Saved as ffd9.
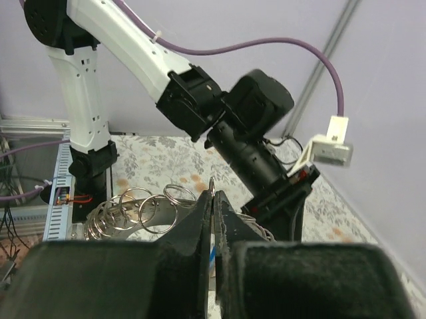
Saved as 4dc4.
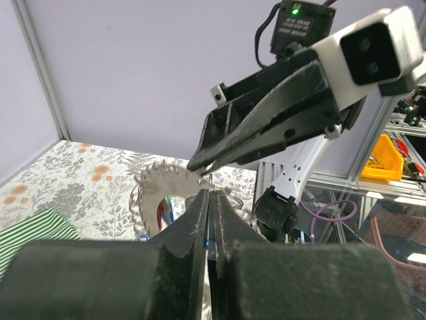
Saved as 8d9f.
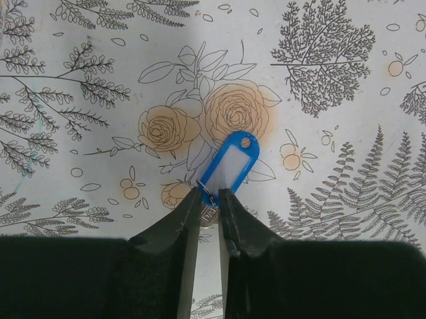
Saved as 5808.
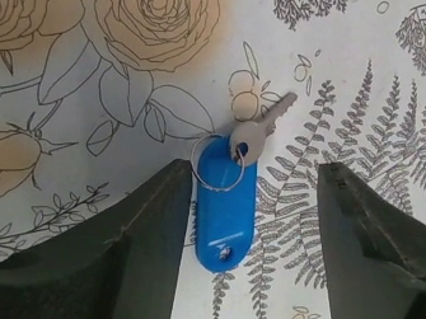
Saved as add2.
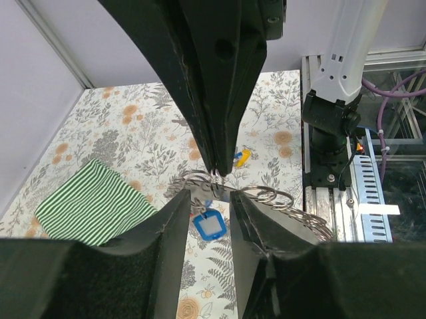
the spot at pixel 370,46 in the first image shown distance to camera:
78.7 centimetres.
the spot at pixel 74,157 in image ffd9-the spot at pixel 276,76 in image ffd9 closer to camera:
The spot at pixel 74,157 in image ffd9.
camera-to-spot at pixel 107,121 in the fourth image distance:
13.6 centimetres.
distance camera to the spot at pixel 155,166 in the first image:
74.9 centimetres.
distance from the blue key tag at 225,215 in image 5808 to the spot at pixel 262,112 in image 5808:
3.6 centimetres.
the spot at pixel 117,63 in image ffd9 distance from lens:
74.4 centimetres.
